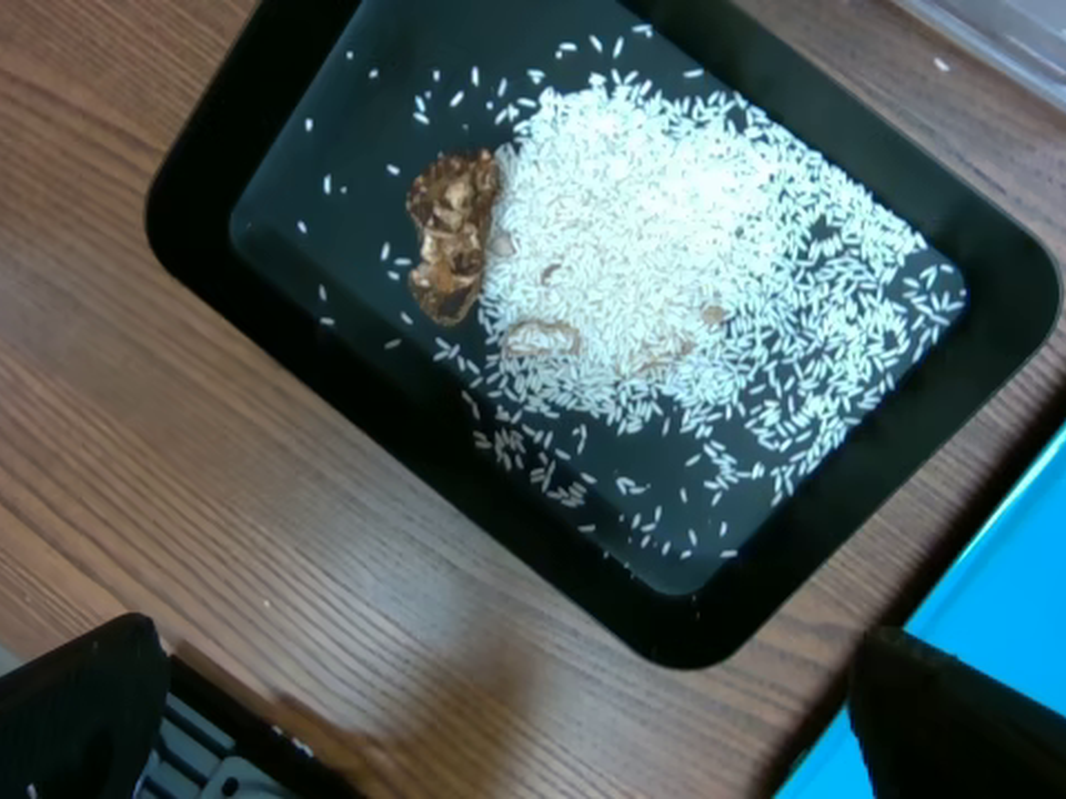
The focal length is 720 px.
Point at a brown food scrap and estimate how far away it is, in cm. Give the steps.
Pixel: (456, 187)
Edge pixels: (430, 316), (461, 154)
Span in pixels = √((461 − 430)² + (316 − 154)²) = 165 px
Physical span ≈ 5.9 cm
Depth = focal length × physical span / span in pixels = 720 × 5.9 / 165 = 25.7 cm
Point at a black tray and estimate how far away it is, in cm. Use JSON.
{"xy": [682, 609], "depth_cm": 28.8}
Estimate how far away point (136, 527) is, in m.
0.34
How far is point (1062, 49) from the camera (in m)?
0.23
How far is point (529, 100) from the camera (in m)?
0.27
